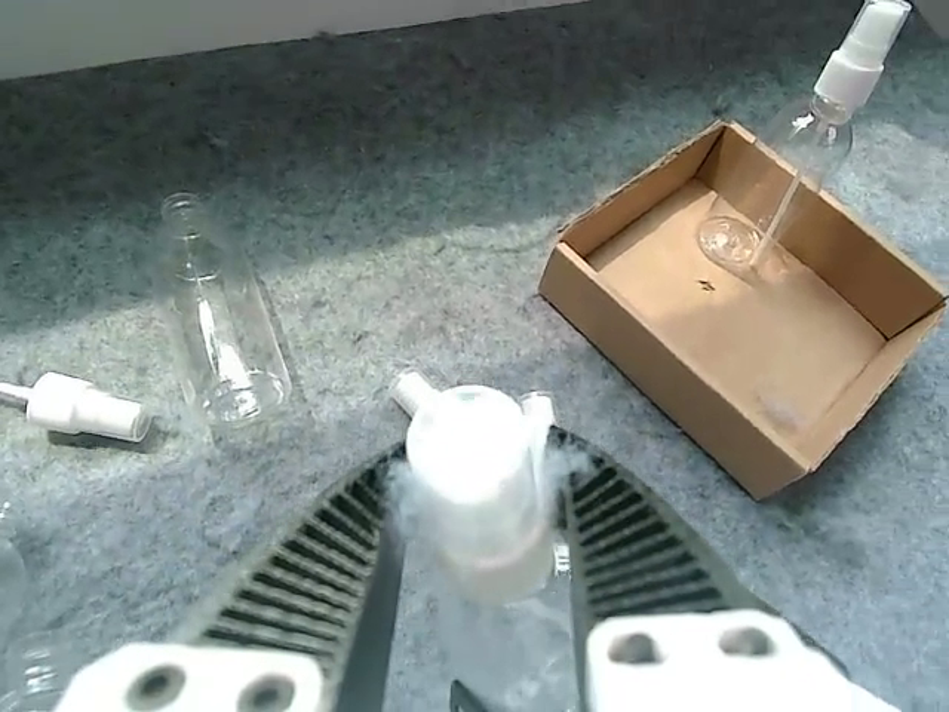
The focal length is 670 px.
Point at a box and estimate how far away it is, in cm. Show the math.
Location: (653, 380)
Edges: (628, 184), (867, 410)
Apparent span = sqrt((867 - 628)^2 + (410 - 184)^2) = 329 px
Real span: about 15.9 cm
Depth = focal length * real span / apparent span = 670 * 15.9 / 329 = 32.4 cm
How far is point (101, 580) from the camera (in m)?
0.257
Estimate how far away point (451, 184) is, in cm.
38.0
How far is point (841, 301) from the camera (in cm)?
38.5
